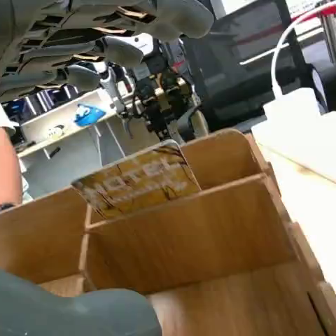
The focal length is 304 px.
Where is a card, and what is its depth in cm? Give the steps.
Position in the image: (136, 185)
Edge pixels: (86, 201), (188, 164)
Span in the image = √((188 - 86)² + (201 - 164)²) = 109 px
Actual span ≈ 5.2 cm
Depth = focal length · actual span / span in the image = 304 · 5.2 / 109 = 14.5 cm
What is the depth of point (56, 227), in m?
0.195
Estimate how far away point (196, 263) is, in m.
0.161
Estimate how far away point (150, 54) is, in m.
1.748
